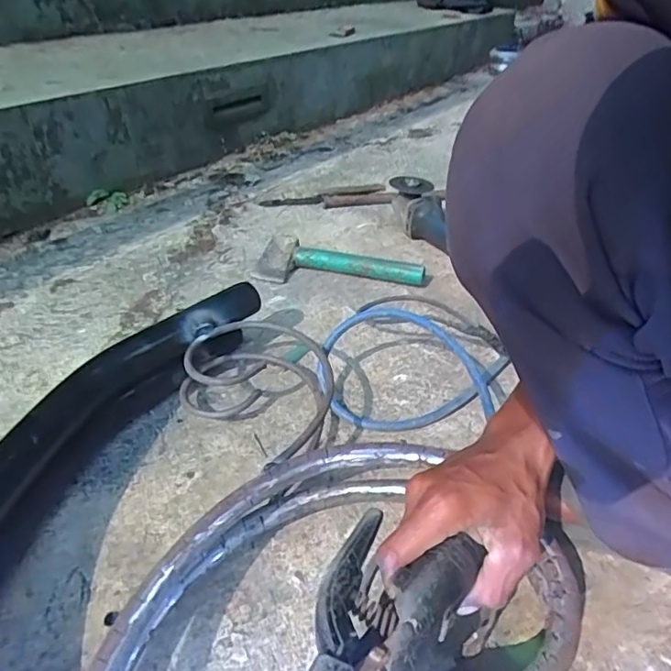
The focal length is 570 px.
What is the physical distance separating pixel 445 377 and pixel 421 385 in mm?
36

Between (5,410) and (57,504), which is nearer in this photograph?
(57,504)

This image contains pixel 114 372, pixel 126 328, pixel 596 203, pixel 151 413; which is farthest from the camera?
pixel 126 328

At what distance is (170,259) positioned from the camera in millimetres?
949

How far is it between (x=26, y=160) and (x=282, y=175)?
1.839ft

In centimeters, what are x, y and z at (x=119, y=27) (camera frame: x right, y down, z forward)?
(-55.7, -79.3, 145.8)

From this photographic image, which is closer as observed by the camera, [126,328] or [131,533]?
[131,533]

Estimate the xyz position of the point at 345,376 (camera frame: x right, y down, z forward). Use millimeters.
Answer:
(12, 51, 713)

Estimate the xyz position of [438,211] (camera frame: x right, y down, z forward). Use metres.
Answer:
(0.186, -0.224, 1.019)

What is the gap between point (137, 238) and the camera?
3.348 ft

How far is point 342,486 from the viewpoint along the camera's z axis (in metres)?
0.526

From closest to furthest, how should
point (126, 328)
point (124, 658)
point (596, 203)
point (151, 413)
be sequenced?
point (596, 203) → point (124, 658) → point (151, 413) → point (126, 328)

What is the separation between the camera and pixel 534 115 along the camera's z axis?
0.667 ft

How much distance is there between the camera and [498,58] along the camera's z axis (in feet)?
8.537

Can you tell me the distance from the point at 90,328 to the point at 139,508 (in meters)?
0.339

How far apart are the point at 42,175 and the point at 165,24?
929mm

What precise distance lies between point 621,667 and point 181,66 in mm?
1304

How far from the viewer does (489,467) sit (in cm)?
35.8

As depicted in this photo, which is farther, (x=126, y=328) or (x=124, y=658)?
(x=126, y=328)

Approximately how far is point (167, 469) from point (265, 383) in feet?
0.542

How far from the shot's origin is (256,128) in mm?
1456

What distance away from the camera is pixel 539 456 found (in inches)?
14.46

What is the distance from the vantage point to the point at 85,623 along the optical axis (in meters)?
0.449
